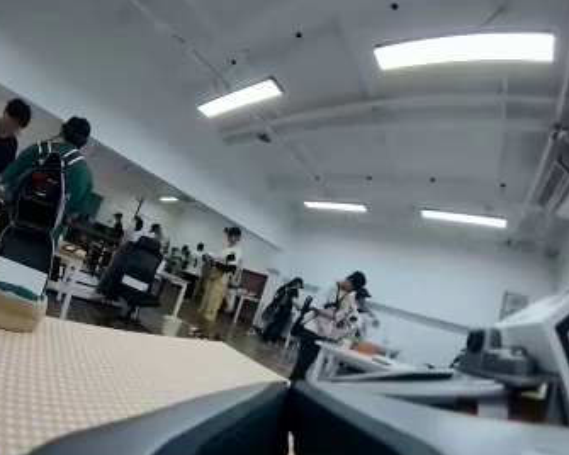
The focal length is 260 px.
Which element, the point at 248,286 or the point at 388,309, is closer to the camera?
the point at 388,309

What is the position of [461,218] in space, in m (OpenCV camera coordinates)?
(2.522, -0.176, 3.267)

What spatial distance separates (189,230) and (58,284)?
318.7 centimetres

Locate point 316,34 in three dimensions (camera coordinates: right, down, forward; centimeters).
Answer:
(34.1, -207.1, 242.9)

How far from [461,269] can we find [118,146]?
5992mm

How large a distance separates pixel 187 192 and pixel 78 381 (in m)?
4.034

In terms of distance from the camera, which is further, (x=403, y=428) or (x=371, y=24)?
(x=371, y=24)

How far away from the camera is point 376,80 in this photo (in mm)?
2695

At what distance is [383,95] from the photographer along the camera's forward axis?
9.354 ft

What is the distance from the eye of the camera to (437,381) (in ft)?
0.501

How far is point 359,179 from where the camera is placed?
4448mm

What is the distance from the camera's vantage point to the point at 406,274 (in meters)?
4.610

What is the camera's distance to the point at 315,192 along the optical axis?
5.256m

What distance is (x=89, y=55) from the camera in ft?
8.707

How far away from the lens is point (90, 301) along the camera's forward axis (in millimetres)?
2916

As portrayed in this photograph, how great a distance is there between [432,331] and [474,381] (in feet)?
16.304

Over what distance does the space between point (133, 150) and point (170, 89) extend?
1162 mm

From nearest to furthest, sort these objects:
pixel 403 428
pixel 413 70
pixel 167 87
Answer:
pixel 403 428, pixel 413 70, pixel 167 87

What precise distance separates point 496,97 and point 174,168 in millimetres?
4365

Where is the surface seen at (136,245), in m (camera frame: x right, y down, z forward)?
(-1.791, 0.191, 2.850)

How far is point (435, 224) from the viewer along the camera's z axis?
4554 mm

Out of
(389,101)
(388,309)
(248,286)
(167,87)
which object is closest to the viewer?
(389,101)

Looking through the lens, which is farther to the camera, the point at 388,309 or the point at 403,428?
the point at 388,309
